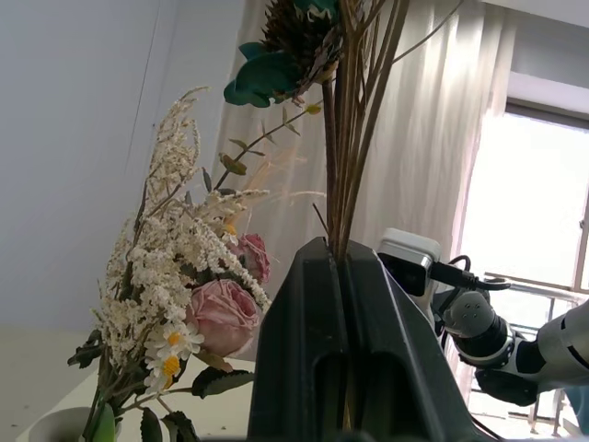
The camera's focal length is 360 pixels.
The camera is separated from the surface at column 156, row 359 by 177 mm.
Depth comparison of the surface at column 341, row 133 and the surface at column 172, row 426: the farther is the surface at column 172, row 426.
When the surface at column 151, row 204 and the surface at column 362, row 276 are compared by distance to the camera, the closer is the surface at column 362, row 276.
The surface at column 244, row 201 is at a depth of 187 mm.
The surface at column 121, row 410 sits 214 mm from the camera.
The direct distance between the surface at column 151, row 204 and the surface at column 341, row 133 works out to 159 mm.
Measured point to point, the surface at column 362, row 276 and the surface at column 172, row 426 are 171 mm apart.
